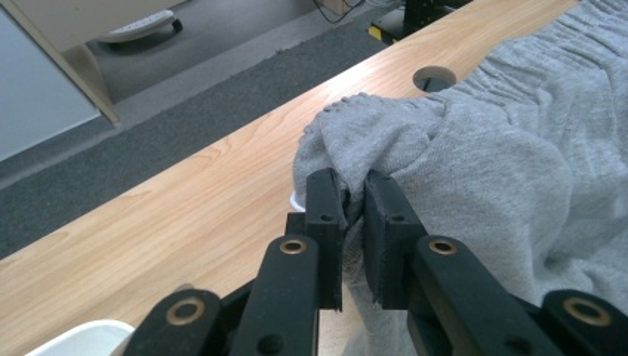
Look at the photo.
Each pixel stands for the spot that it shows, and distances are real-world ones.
For the log: distance between point <174, 82> and point <591, 95>?

5.1 ft.

I'd like the distance from the camera to point <137, 24>.

5.1 ft.

What's farther from the viewpoint: point <591, 95> or point <218, 27>?

Point <218, 27>.

Depth reading at point <174, 82>?

4.7 ft.

For this image, determine the depth of point <456, 246>.

0.2 ft.

what's the real distance point <17, 143> to point <114, 113>

1.1 ft.

Let me know the depth of point <114, 113>.

4.4 ft.

I'd like the distance from the camera to point <17, 143>.

3.9 ft.

